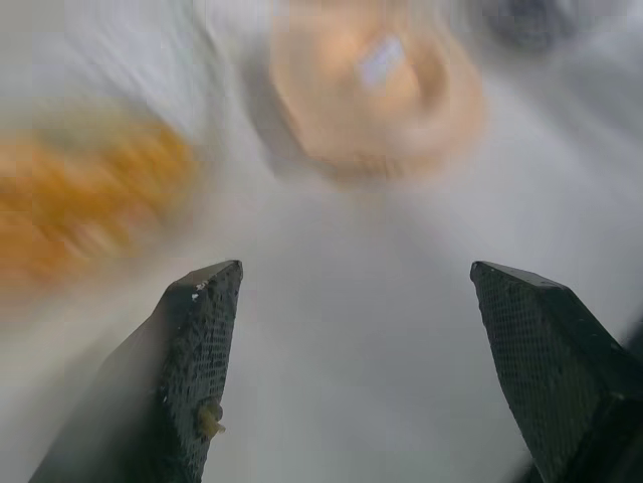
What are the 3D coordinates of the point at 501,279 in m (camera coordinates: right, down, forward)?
(0.041, 0.009, 0.089)

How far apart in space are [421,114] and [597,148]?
0.134 metres

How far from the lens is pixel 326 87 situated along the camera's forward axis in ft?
0.720

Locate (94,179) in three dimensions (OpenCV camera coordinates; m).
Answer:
(-0.109, -0.030, 0.190)

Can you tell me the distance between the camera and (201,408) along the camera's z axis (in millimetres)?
69

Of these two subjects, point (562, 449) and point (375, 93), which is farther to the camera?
point (375, 93)

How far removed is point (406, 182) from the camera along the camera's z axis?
0.233 meters

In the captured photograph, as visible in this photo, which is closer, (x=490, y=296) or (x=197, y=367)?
(x=197, y=367)

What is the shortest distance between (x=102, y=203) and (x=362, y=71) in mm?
158

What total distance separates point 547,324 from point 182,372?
0.063m

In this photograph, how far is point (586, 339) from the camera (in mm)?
63

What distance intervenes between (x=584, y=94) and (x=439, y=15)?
123 millimetres

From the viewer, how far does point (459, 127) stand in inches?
9.43

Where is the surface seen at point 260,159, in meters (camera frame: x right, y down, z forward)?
(-0.034, -0.046, 0.225)

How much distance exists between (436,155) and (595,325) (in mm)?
185

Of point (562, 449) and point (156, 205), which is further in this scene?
point (156, 205)

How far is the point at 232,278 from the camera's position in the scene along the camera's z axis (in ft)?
0.322

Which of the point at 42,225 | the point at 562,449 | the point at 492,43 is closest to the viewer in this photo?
the point at 562,449

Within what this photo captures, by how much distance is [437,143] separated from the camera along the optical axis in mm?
232

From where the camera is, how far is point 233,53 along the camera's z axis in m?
0.254

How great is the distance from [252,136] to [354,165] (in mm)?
62

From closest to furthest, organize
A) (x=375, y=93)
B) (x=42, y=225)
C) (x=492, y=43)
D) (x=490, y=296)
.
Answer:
(x=490, y=296) → (x=42, y=225) → (x=375, y=93) → (x=492, y=43)

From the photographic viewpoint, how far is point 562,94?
28.5cm
